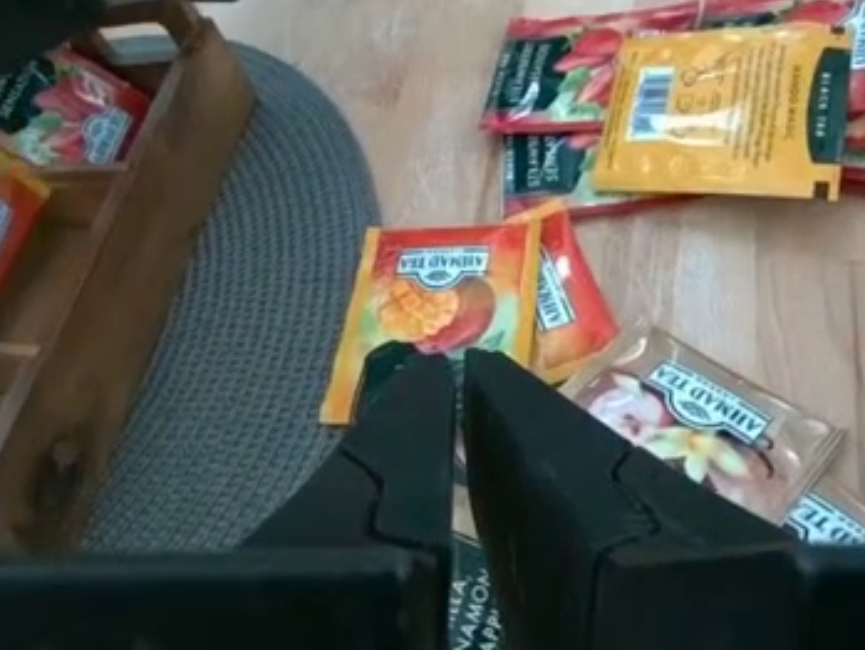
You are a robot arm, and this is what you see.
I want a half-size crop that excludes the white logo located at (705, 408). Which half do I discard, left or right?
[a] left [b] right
[b]
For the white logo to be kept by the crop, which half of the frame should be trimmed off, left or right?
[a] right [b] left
[b]
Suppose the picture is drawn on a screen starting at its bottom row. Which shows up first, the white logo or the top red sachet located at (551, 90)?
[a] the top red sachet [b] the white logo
[b]
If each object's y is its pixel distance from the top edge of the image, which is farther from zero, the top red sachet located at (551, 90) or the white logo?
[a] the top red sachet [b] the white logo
[b]
